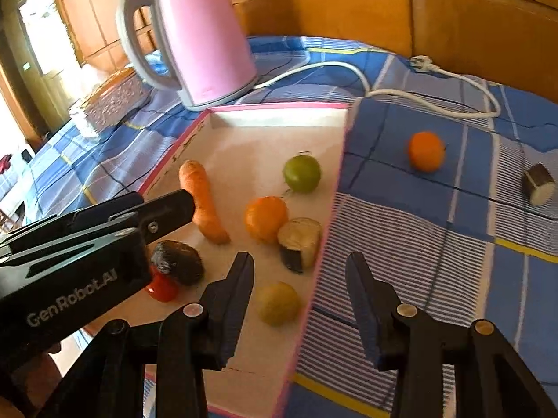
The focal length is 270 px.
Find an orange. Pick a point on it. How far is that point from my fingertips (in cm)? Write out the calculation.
Where the fingertips would meet: at (300, 260), depth: about 12.9 cm
Orange: at (266, 213), depth: about 19.4 cm
Ahead = object depth - fingertip depth = 19.4 - 12.9 = 6.5 cm
Right of the fingertips: about -2.4 cm
Down from the fingertips: about -1.7 cm
Straight-line distance = sqrt(ahead^2 + right^2 + down^2) = sqrt(6.5^2 + (-2.4)^2 + (-1.7)^2) = 7.1 cm
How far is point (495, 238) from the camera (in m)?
0.177
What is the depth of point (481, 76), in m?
0.353
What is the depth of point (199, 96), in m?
0.385
